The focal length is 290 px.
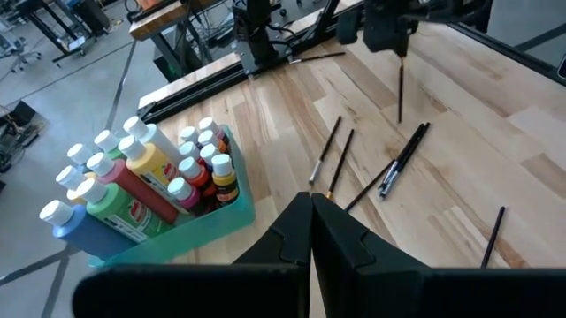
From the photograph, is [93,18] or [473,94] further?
[93,18]

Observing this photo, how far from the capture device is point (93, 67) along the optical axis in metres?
4.043

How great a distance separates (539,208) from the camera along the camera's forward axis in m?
0.315

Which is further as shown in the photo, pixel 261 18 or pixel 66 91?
pixel 66 91

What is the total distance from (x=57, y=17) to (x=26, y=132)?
2404mm

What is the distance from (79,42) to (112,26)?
2.135 ft

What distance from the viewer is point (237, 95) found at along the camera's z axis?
69.0cm

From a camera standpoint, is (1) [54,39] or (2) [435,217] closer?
(2) [435,217]

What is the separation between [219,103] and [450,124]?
496 millimetres

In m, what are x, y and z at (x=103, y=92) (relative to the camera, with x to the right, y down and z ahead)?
(-2.097, -0.801, 3.289)

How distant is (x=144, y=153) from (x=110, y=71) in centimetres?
402.2

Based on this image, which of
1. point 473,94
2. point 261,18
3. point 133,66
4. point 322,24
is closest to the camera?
point 473,94

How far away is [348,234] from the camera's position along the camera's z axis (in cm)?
7.3

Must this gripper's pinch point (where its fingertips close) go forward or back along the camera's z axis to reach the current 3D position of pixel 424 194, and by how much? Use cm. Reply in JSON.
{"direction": "forward", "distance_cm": 26.3}

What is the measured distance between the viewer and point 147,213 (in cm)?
42.3

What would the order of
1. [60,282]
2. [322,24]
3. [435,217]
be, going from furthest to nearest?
[60,282] > [322,24] > [435,217]

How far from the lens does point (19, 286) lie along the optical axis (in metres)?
1.750

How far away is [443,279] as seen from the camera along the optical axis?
3.5cm

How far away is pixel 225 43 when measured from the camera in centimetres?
253.8

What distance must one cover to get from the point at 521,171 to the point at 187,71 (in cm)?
186.0

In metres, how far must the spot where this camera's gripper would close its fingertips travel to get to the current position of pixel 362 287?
0.054

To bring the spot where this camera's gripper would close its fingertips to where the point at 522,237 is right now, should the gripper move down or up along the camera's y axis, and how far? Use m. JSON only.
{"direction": "down", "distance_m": 0.062}

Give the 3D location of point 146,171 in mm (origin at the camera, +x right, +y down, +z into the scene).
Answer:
(-198, 15, 409)

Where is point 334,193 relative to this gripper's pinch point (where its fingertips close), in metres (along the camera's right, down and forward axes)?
(0.063, 0.028, 0.313)

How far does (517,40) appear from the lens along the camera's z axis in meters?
1.692

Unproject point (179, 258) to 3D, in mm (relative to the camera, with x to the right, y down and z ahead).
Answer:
(-164, 152, 446)

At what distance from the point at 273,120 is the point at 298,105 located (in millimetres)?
59
